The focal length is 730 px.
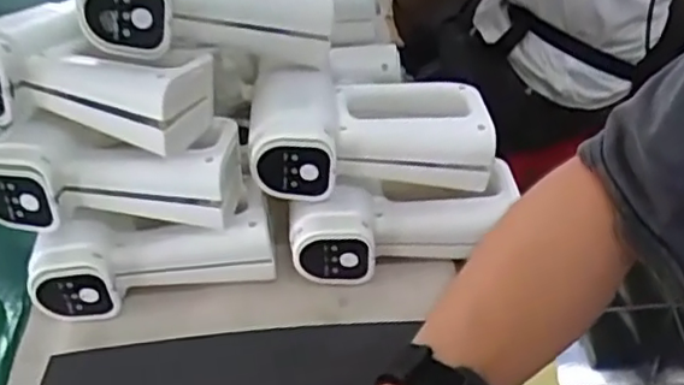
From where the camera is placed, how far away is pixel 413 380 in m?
0.35

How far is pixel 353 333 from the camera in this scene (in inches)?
20.46

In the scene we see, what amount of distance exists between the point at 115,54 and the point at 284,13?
12.5cm

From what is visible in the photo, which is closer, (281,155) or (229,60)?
(281,155)

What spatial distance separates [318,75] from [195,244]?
0.17m

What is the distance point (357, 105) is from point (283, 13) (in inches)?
3.64

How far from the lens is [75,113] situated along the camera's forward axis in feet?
1.75

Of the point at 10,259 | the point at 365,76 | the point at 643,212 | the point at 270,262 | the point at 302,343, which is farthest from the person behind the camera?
the point at 10,259

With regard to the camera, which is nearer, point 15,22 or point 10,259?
point 15,22

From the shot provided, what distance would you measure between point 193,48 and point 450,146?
0.680ft

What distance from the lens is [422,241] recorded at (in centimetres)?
56.7

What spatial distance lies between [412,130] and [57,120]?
10.30 inches

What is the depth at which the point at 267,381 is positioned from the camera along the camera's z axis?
0.49 m

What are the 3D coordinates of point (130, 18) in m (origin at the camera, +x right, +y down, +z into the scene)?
(-0.146, -0.120, 0.522)

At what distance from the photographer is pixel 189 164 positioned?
0.53 metres

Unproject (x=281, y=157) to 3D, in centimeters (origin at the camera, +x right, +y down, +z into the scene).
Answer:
(-4.3, -2.5, 53.0)

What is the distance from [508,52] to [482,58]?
56 mm

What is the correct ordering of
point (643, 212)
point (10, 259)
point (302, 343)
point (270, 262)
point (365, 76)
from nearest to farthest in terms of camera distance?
point (643, 212), point (302, 343), point (270, 262), point (365, 76), point (10, 259)

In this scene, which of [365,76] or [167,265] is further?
[365,76]

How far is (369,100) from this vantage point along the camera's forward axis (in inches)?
23.49

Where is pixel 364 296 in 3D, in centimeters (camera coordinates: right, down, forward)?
(1.7, 8.1, 55.9)

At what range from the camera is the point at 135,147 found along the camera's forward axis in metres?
0.53

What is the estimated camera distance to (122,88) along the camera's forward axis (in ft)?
1.65
